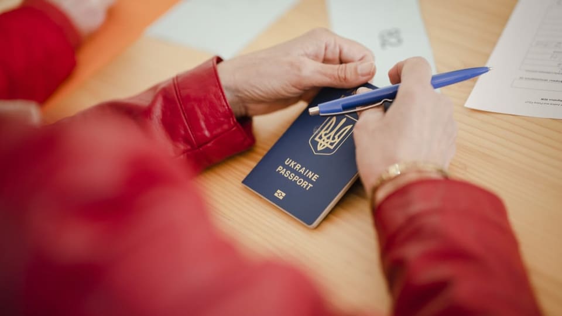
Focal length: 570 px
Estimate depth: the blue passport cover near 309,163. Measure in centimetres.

45.3

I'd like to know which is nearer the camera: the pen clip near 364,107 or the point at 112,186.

point at 112,186

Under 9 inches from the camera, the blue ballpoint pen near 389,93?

Nope.

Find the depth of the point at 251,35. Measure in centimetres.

61.3

